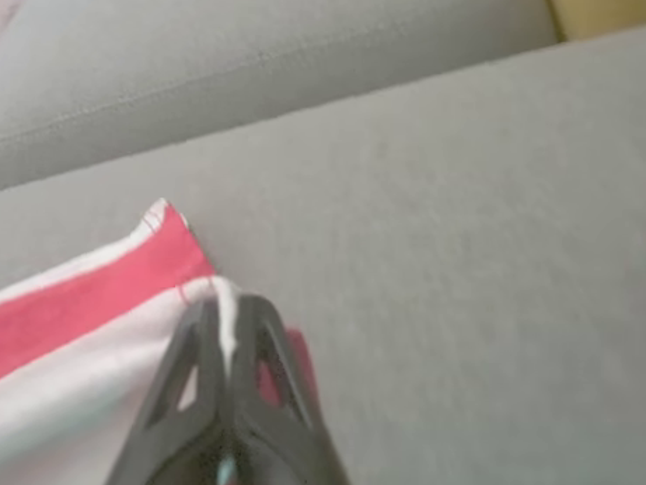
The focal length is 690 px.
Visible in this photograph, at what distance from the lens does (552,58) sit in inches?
15.44

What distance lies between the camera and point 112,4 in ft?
2.16

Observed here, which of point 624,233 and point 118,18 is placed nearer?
point 624,233

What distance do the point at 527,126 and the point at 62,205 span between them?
0.26 m

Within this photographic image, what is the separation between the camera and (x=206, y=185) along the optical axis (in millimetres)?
376

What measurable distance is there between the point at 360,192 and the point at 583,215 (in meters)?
0.10

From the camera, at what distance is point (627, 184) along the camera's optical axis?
0.29 metres

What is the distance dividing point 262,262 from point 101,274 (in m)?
0.07

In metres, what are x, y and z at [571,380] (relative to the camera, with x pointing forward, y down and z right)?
(0.232, 0.044, 0.078)

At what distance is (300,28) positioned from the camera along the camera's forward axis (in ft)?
1.85

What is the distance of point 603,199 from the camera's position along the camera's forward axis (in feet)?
0.95

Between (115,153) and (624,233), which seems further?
(115,153)

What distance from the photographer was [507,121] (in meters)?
0.35

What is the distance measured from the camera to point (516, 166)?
12.49 inches

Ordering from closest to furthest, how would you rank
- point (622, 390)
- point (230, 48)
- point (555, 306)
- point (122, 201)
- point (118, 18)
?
point (622, 390) → point (555, 306) → point (122, 201) → point (230, 48) → point (118, 18)

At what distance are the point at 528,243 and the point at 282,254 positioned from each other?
101mm

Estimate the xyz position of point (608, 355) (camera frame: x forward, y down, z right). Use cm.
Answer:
(23.6, 3.7, 9.1)

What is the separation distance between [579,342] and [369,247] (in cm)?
9.2

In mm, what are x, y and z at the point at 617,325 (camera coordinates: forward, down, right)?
(244, 28, 96)

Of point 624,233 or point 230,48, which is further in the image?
point 230,48

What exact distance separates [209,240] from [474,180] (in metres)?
0.12

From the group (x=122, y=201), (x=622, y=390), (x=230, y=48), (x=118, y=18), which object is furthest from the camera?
(x=118, y=18)

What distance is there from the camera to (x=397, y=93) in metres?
0.41
